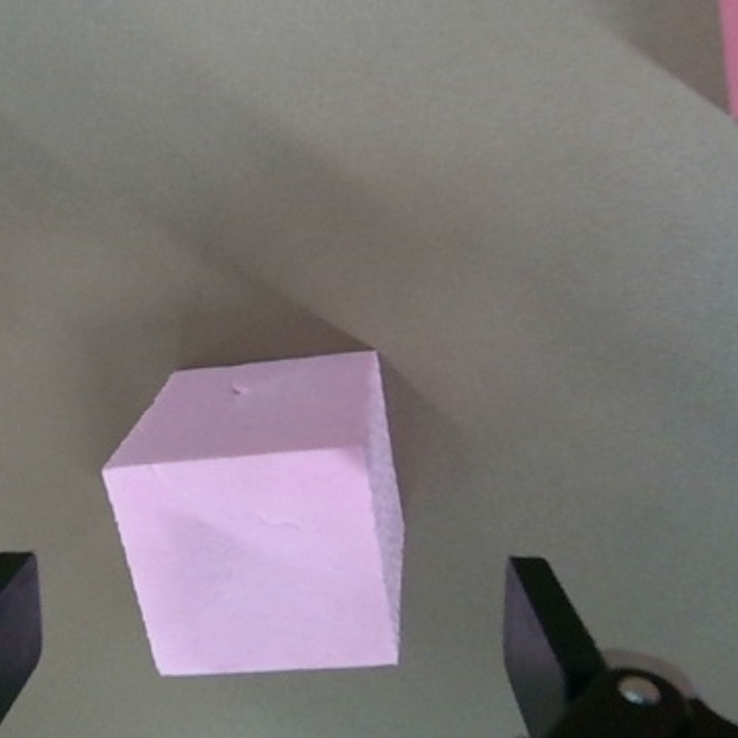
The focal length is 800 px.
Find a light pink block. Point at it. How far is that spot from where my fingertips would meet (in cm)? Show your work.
Where the fingertips would meet: at (271, 600), depth ≈ 16.4 cm
Light pink block: at (254, 481), depth ≈ 18.1 cm
Ahead = object depth - fingertip depth = 18.1 - 16.4 = 1.7 cm
Right of the fingertips ≈ -0.5 cm
Down from the fingertips ≈ -2.1 cm
Straight-line distance = sqrt(ahead^2 + right^2 + down^2) = sqrt(1.7^2 + (-0.5)^2 + (-2.1)^2) = 2.7 cm
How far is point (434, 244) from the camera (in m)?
0.219
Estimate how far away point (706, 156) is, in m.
0.203
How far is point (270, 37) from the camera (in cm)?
20.8
